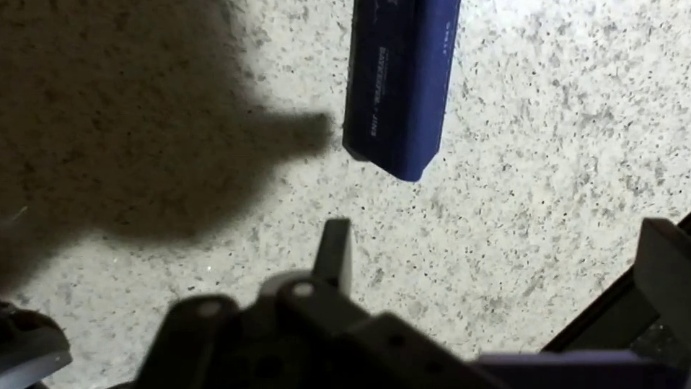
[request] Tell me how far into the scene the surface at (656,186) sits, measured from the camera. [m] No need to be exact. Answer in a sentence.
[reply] The camera is 0.40 m from the surface at (656,186).
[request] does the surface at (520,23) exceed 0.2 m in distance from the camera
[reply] Yes.
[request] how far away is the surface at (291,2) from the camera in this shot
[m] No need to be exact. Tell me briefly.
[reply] 0.32 m.
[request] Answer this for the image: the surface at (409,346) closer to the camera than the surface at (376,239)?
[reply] Yes.
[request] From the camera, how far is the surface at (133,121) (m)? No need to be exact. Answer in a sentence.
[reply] I'd estimate 0.35 m.
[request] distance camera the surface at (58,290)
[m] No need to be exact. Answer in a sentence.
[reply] That's 0.41 m.
